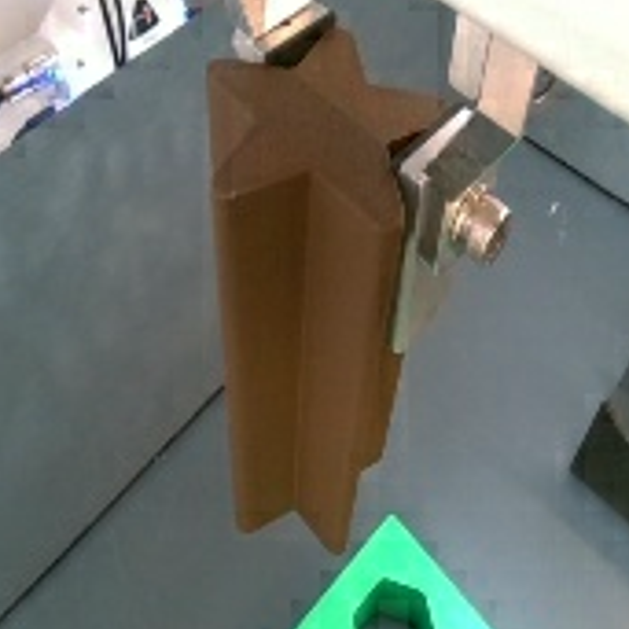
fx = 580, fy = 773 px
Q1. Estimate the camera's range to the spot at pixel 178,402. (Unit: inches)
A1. It's about 19.0 inches away.

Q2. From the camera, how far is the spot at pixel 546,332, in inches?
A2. I'd estimate 20.7 inches.

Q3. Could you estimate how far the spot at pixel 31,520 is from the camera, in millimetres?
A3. That's 420 millimetres.

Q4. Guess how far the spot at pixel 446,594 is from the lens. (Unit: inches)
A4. Somewhere near 14.2 inches.

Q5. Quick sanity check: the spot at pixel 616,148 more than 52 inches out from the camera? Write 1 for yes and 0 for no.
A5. 0

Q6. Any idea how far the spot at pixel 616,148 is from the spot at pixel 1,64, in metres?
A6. Estimated: 0.728 metres.

